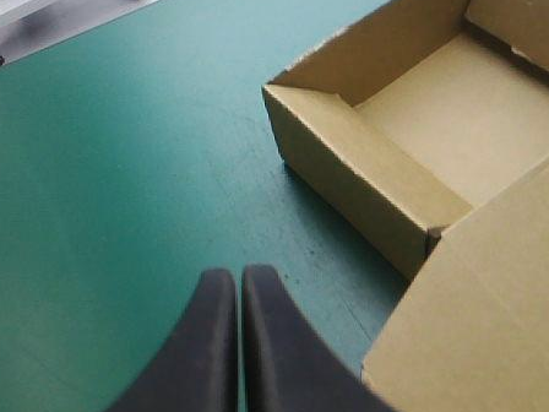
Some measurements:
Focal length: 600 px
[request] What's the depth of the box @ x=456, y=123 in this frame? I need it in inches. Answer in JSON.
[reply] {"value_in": 21.5}
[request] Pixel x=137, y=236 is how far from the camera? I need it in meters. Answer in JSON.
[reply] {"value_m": 0.537}
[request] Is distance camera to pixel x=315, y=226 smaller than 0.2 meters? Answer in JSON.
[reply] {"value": false}
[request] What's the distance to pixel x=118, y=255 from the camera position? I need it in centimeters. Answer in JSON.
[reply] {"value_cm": 52.9}
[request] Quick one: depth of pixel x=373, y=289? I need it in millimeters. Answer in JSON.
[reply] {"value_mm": 473}
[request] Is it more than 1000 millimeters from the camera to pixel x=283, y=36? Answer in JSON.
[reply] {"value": false}
